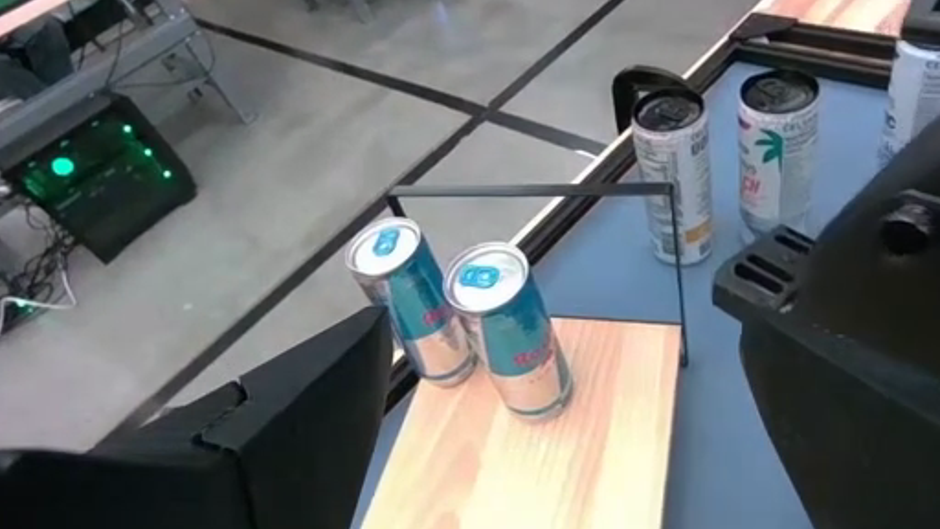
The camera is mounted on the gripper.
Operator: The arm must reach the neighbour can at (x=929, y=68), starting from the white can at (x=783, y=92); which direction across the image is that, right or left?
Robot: right
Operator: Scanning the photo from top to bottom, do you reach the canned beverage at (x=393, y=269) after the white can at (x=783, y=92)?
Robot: yes
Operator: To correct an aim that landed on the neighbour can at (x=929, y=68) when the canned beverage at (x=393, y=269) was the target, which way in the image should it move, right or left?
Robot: left
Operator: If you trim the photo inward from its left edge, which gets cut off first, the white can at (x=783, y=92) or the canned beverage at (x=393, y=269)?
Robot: the canned beverage
